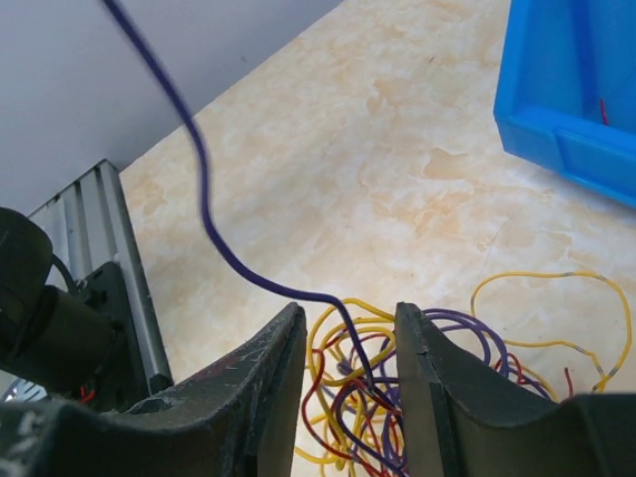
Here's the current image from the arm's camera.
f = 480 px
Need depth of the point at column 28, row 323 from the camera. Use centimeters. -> 32.1 cm
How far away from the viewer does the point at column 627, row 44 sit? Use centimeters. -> 28.5 cm
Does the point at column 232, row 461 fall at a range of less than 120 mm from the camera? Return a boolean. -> true
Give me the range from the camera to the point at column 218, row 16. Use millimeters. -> 581 mm
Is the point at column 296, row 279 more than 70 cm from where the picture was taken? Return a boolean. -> false
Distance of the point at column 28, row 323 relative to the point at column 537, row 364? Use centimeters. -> 30.6 cm
